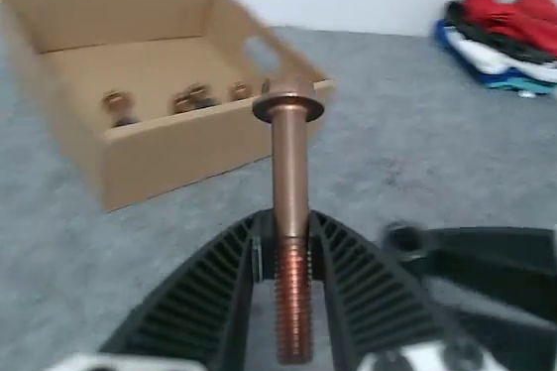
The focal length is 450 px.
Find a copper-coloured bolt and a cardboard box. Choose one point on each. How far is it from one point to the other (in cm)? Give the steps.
Copper-coloured bolt: at (117, 103), depth ≈ 34.4 cm
Cardboard box: at (84, 37), depth ≈ 39.7 cm
Gap in the image plane ≈ 8.2 cm
Depth gap = 39.7 − 34.4 = 5.3 cm
Total distance = √(gap in the image plane² + depth gap²) = √(8.2² + 5.3²) = 9.8 cm
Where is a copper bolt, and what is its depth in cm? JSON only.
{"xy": [289, 105], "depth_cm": 12.4}
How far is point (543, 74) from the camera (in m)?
0.63
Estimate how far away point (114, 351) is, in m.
0.07
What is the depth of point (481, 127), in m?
0.54
